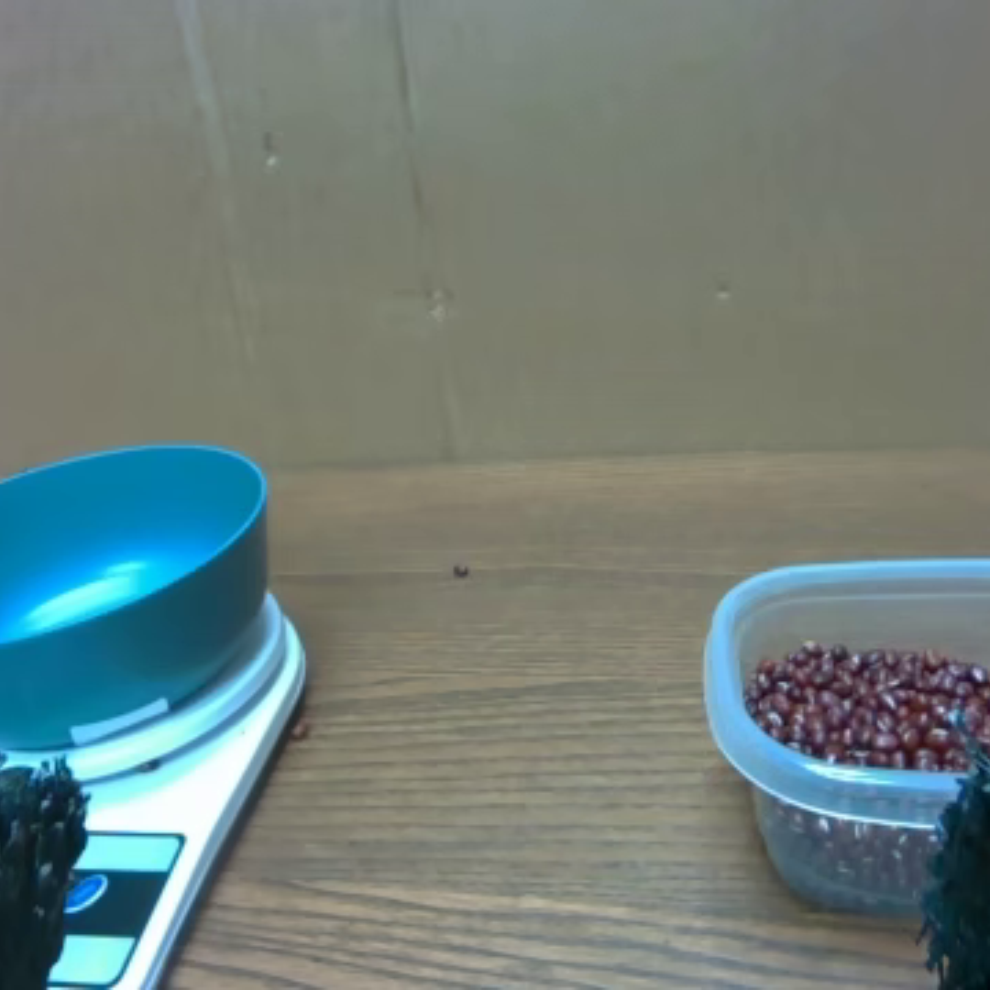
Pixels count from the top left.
Q: Would you say the bowl at (20, 664) is left or right of the gripper?
[A] left
[B] right
A: A
Q: Tell me the along-axis distance from the gripper's tips to the bowl at (20, 664).
[A] 25 cm
[B] 12 cm
[C] 18 cm
[D] 35 cm
A: C
Q: Must the end effector translate rightward to align with the white scale at (169, 774)?
[A] Yes
[B] No
A: B
Q: What distance separates the white scale at (169, 774) from the camera?
[A] 19 cm
[B] 35 cm
A: B
